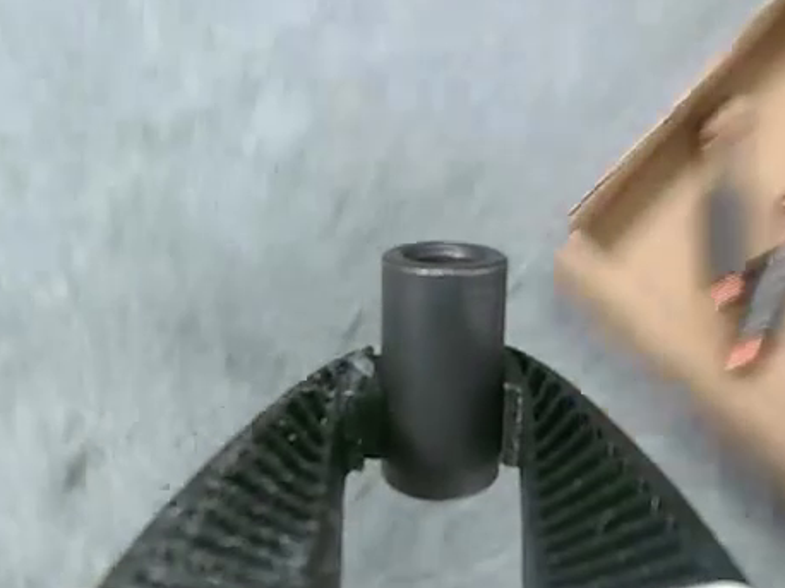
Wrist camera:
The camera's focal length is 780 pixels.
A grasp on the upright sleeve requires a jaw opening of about 0.020 m.
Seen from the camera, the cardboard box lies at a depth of 0.292 m.
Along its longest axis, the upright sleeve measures 0.042 m.
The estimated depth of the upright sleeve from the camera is 0.120 m.
